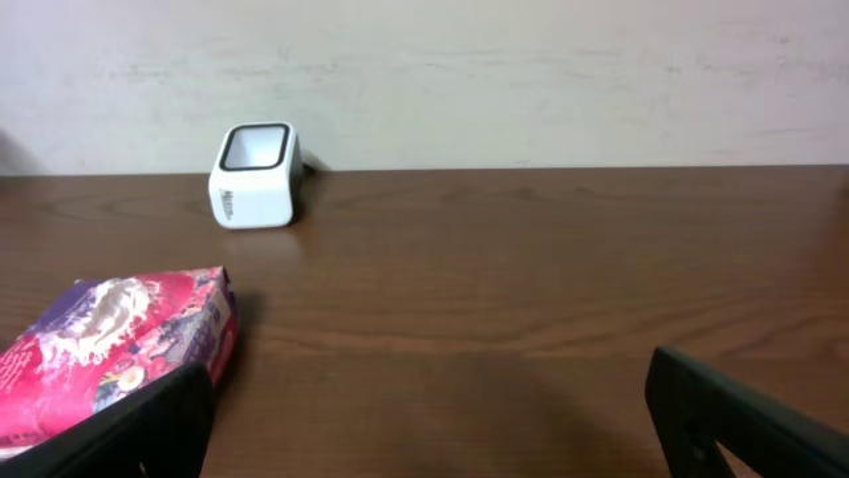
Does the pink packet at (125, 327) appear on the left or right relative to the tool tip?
Left.
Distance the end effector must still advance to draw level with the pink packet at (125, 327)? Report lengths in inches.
5.6 in.
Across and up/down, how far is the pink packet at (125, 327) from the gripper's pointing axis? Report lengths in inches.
Left by 7.1 in, then down by 3.4 in.
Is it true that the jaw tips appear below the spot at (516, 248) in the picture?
Yes.
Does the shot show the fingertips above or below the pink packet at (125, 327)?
Below.
